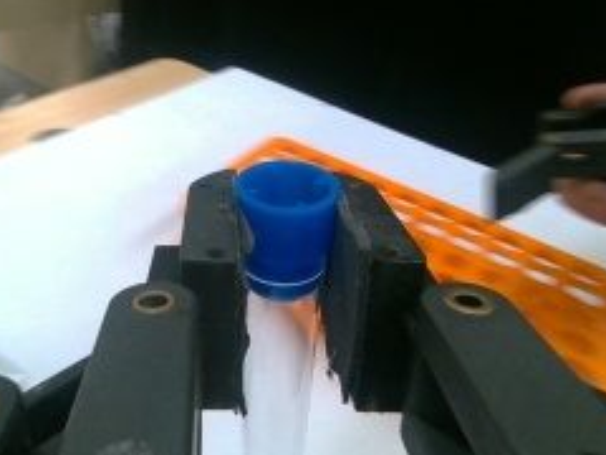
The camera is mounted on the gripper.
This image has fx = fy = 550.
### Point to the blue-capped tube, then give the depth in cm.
(286, 286), 10.3 centimetres

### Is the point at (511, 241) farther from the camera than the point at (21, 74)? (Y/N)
N

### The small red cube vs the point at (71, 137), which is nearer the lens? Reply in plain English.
I can't answer that: there isn't a small red cube in the photo.

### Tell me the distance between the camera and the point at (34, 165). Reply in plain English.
40.3 centimetres.

